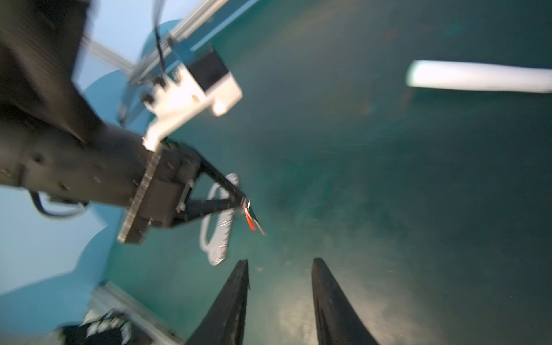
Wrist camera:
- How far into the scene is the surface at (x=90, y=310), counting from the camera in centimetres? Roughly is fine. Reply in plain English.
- Along the camera's viewing axis, the surface at (x=90, y=310) is 58 centimeters out.
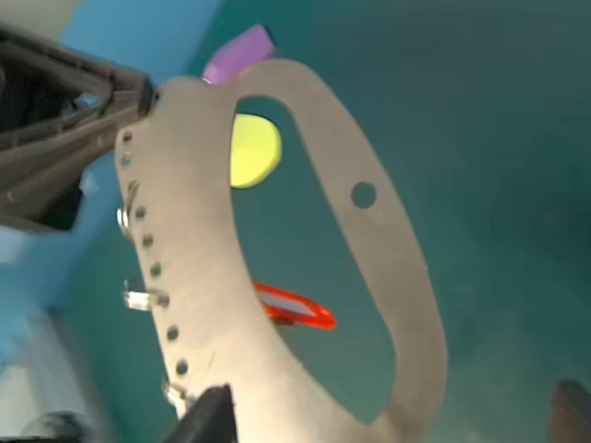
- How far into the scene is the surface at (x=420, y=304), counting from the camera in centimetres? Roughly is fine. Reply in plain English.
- Along the camera's viewing axis, the surface at (x=420, y=304) is 14 centimeters out.
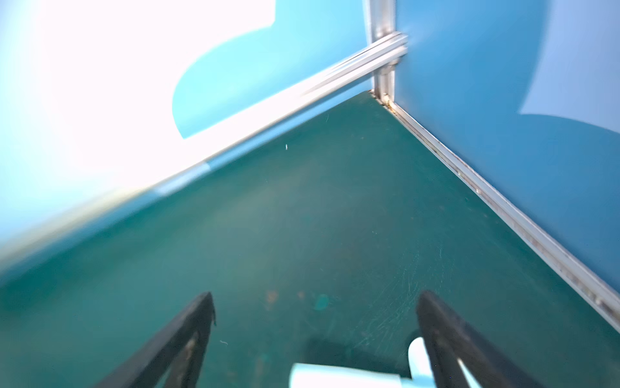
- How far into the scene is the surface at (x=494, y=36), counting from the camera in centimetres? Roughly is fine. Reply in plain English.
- Along the camera's viewing axis, the surface at (x=494, y=36) is 24 centimeters out.
